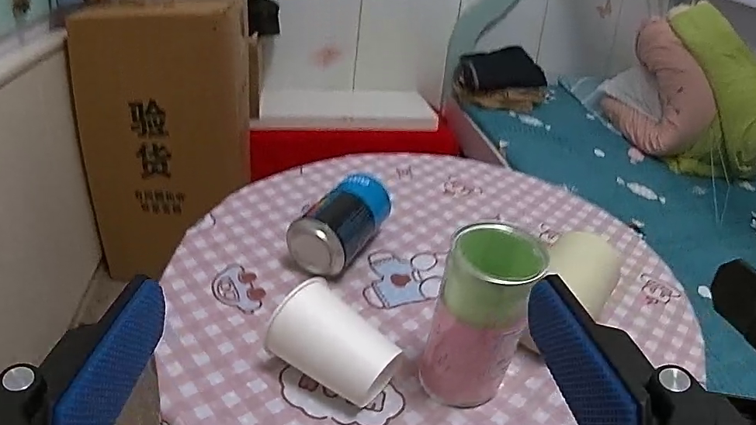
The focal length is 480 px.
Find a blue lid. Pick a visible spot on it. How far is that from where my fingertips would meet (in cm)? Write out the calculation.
Where the fingertips would meet: at (345, 270), depth ≈ 13.1 cm
Blue lid: at (360, 184), depth ≈ 49.5 cm
Forward = object depth − fingertip depth = 49.5 − 13.1 = 36.4 cm
Right of the fingertips ≈ 1.5 cm
Down from the fingertips ≈ 0.4 cm
Total distance = √(forward² + right² + down²) = √(36.4² + 1.5² + 0.4²) = 36.4 cm
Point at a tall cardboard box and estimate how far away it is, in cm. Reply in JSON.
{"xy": [157, 68], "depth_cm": 107.6}
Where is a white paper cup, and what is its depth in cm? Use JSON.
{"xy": [317, 331], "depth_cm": 31.6}
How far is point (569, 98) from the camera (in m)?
1.866
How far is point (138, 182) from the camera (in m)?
1.208
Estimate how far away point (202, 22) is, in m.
1.035
